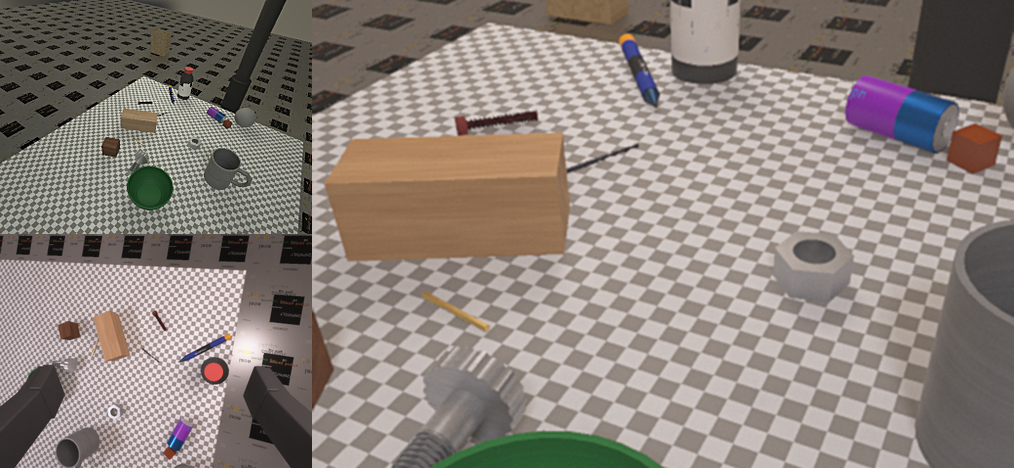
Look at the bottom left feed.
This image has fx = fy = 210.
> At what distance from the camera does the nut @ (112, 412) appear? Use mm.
Roughly 533 mm from the viewpoint.
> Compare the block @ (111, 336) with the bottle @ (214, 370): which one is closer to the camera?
Looks like the bottle.
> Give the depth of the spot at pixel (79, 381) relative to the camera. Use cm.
Maybe 57.5 cm.
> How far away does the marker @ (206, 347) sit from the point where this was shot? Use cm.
Estimated at 46.5 cm.
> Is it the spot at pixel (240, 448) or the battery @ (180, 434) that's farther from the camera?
The spot at pixel (240, 448) is more distant.
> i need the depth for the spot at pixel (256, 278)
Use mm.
It's 1027 mm away.
